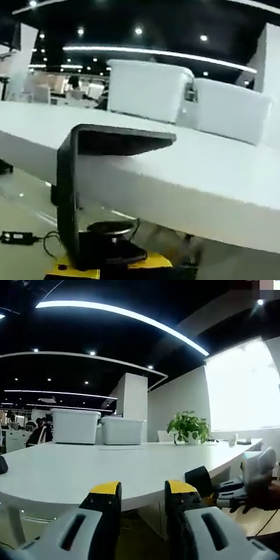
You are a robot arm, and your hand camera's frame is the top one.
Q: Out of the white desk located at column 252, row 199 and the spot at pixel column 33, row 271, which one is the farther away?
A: The spot at pixel column 33, row 271.
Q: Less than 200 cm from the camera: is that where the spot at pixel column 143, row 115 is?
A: Yes.
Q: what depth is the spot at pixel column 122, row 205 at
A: Roughly 11 cm.
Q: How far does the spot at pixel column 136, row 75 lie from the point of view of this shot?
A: Roughly 99 cm.
